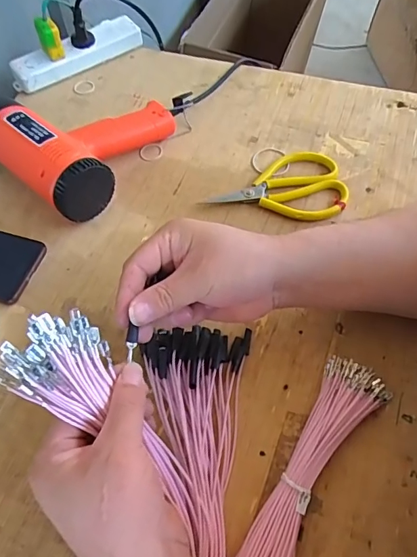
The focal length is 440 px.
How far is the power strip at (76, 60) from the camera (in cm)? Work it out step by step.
Edge pixels: (13, 81), (139, 27)
Real size ≈ 20.1 cm
Size in the image = √((139 − 13)² + (81 − 27)²) = 137 px
Depth = focal length × real size / size in the image = 440 × 20.1 / 137 = 64.6 cm
